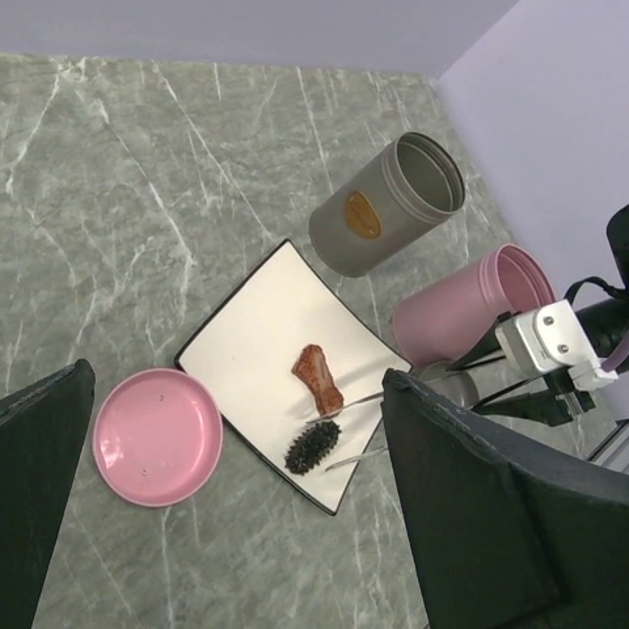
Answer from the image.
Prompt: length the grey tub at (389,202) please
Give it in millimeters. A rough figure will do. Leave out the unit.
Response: 187

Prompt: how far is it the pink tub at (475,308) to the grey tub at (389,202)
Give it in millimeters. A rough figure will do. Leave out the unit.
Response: 150

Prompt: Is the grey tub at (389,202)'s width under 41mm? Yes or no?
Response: No.

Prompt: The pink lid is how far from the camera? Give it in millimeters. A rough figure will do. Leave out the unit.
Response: 444

